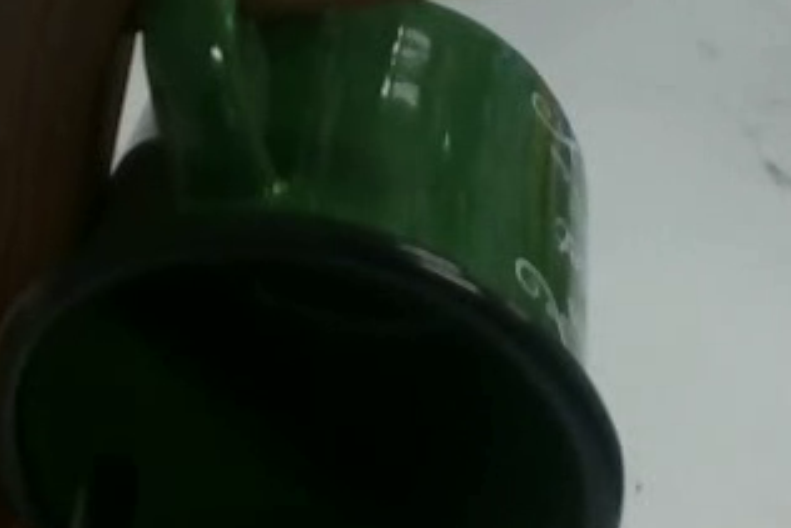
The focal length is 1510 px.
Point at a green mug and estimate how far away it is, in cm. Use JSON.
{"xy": [311, 319], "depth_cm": 26.0}
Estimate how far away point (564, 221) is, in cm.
22.6
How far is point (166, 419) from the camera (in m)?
0.253
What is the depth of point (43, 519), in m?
0.239
